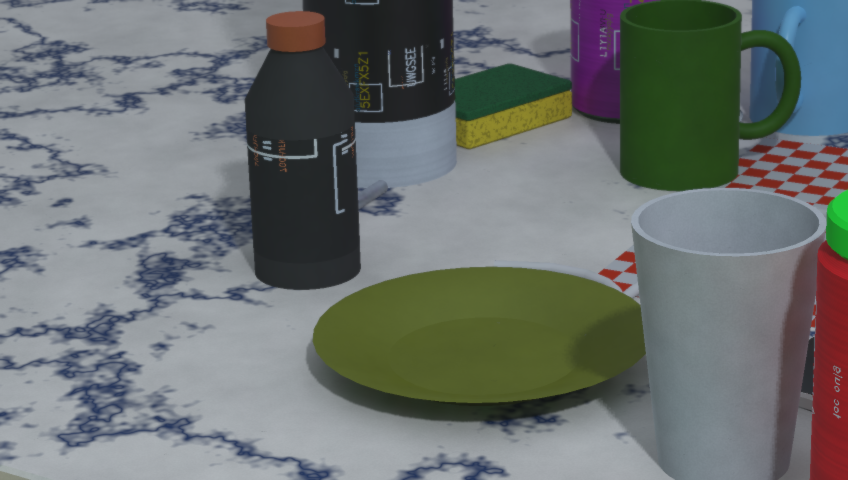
1. How far are the mug at pixel (817, 62) and the sponge at pixel (507, 103) from each other? A rough figure will do. Write numbers in words.
Nineteen centimetres
2. If I'm looking through this camera, how far away is the cup at pixel (726, 326)? A rough figure will do. Write numbers in words.
Ninety-four centimetres
3. Tell me how far into the scene the mug at pixel (817, 62) sits, measured from the camera. A rough figure will do. Write numbers in words.
One hundred thirty-nine centimetres
4. From the camera's point of view, which is nearer: the plate at pixel (482, 335) or the sponge at pixel (507, 103)?
The plate
